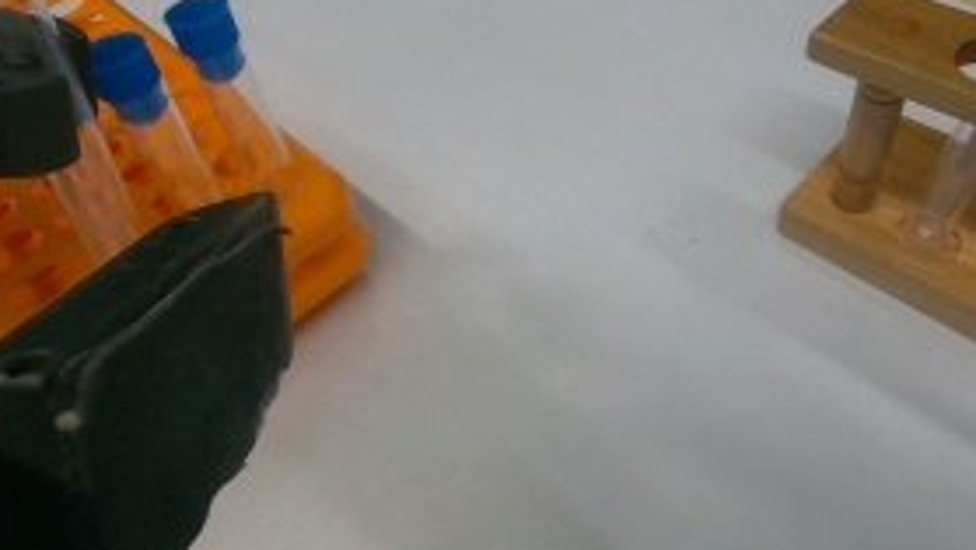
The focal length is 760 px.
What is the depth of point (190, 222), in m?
0.077
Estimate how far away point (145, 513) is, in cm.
6.2
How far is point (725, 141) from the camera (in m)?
0.307
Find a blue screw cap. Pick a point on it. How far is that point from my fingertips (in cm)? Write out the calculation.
Where the fingertips would meet: pixel (636, 225), depth: about 11.2 cm
Blue screw cap: pixel (127, 71), depth: about 18.3 cm
Ahead = object depth - fingertip depth = 18.3 - 11.2 = 7.1 cm
Right of the fingertips: about -11.7 cm
Down from the fingertips: about -3.3 cm
Straight-line distance = sqrt(ahead^2 + right^2 + down^2) = sqrt(7.1^2 + (-11.7)^2 + (-3.3)^2) = 14.1 cm
